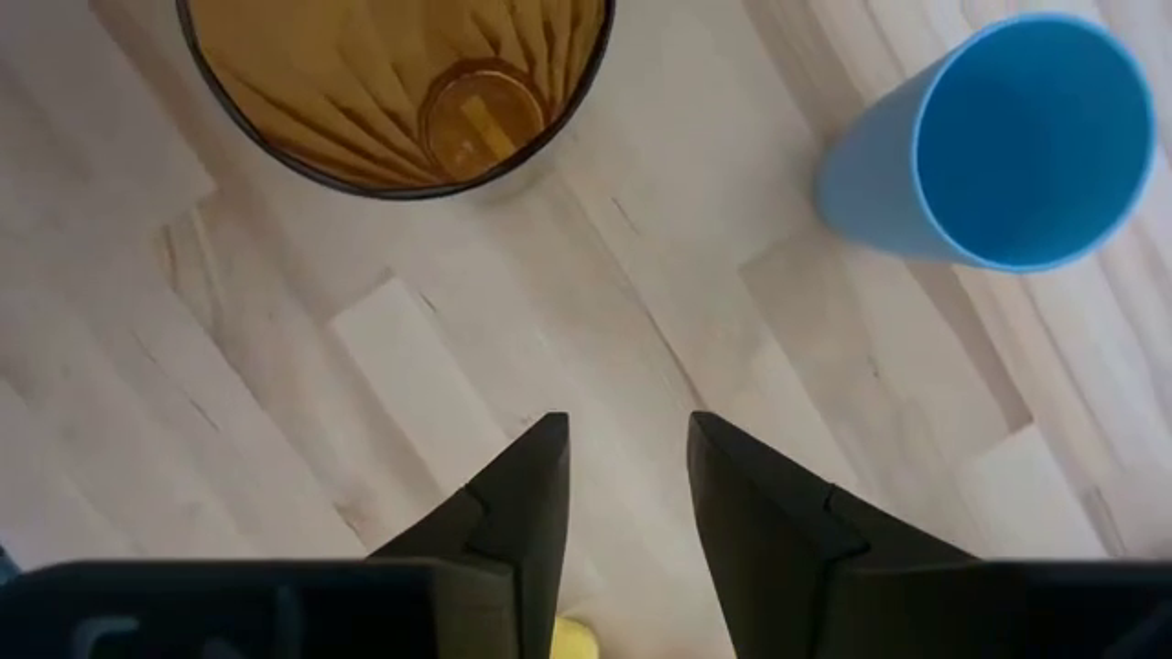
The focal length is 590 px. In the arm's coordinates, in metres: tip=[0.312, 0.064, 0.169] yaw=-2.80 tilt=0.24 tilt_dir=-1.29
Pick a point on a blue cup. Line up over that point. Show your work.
Blue cup: pixel (1000, 149)
Where the gripper would land: (597, 326)
Gap right in the image ≈ 0.160 m
Gap up in the image ≈ 0.078 m
Image right, in the arm's axes = (cos(yaw), sin(yaw)) = (cos(-2.80), sin(-2.80)) = (-0.942, -0.335)
Image up, in the arm's axes = (-sin(yaw), cos(yaw)) = (0.335, -0.942)
Move = gap right × image right + gap up × image up = 0.160 × (-0.942, -0.335) + 0.078 × (0.335, -0.942) = (-0.125, -0.127) m
New position = tip + move = (0.312, 0.064) + (-0.125, -0.127) = (0.187, -0.063) m
Length of the move = √((-0.125)² + (-0.127)²) = 0.178 m
Lined up before moving (within 0.02 m)? 0.178 ≥ 0.02, so no
